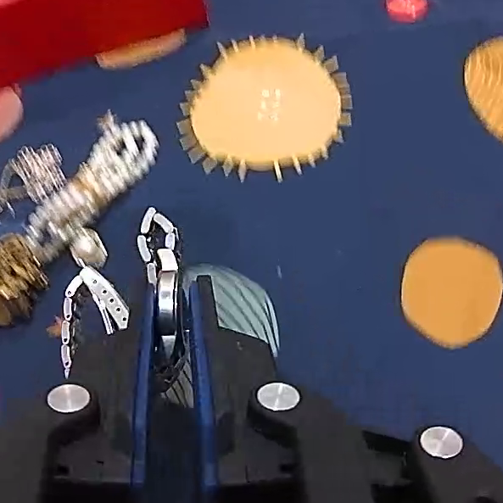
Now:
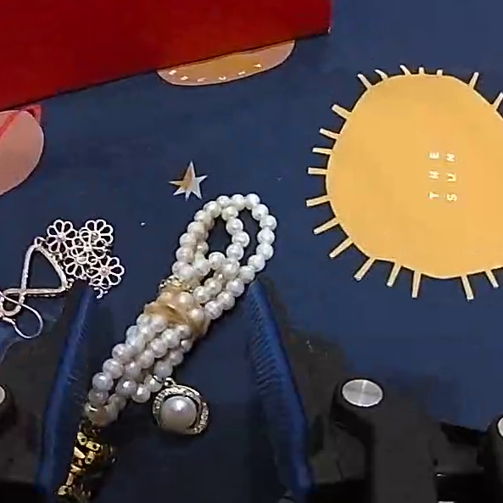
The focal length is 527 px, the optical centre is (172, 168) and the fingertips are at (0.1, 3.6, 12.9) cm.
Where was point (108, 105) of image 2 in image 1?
[61, 80]
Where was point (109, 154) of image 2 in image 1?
[60, 109]
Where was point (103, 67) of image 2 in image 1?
[58, 56]
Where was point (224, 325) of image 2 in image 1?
[120, 202]
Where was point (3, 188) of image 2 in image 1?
out of view
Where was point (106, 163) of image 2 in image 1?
[57, 114]
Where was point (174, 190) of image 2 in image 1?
[97, 125]
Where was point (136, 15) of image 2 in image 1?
[77, 22]
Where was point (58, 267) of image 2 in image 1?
[24, 177]
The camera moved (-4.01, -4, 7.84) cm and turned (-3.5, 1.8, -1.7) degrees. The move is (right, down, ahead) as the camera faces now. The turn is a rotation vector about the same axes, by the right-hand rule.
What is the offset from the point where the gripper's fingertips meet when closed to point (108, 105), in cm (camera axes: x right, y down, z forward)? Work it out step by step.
Match in image 1: (61, 80)
Lens distortion: small
Without the rotation = (61, 80) rotated by (3.5, -1.8, 1.7) degrees = (45, 42)
Disparity in x = 45 − 108 = -63 px
Pixels from centre = 45 − 172 = -127 px
Depth = (focal length × move right − pixels from centre × move ahead) / disparity = (527 × (-4.01) − (-127) × 7.84) / (-63) = (-2113.27 − (-995.68)) / (-63) = -1117.59 / (-63) = 17.7 cm
Right of the camera = (x − centre x) × depth / focal length = (108 − 172) × 17.7 / 527 = -2.1 cm
Down from the camera = (y − centre y) × depth / focal length = (105 − 168) × 17.7 / 527 = -2.1 cm
From the fingertips = (right, down, depth) − fingertips = (-2.1, -2.1, 17.7) − (0.1, 3.6, 12.9) = (-2.2, -5.7, 4.8) cm
Between the fingers? no
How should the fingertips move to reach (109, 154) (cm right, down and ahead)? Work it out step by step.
Match in image 1: (60, 109)
Lens distortion: small
Without the rotation = (60, 109) rotated by (3.5, -1.8, 1.7) degrees = (44, 72)
Disparity in y = 72 − 154 = -82 px
Pixels from centre = 72 − 168 = -96 px
Depth = (focal length × move down − pixels from centre × move ahead) / disparity = (527 × (-4) − (-96) × 7.84) / (-82) = (-2108 − (-752.64)) / (-82) = -1355.36 / (-82) = 16.5 cm
Right of the camera = (x − centre x) × depth / focal length = (109 − 172) × 16.5 / 527 = -2.0 cm
Down from the camera = (y − centre y) × depth / focal length = (154 − 168) × 16.5 / 527 = -0.4 cm
From the fingertips = (right, down, depth) − fingertips = (-2.0, -0.4, 16.5) − (0.1, 3.6, 12.9) = (-2.1, -4.0, 3.6) cm
Between the fingers? no
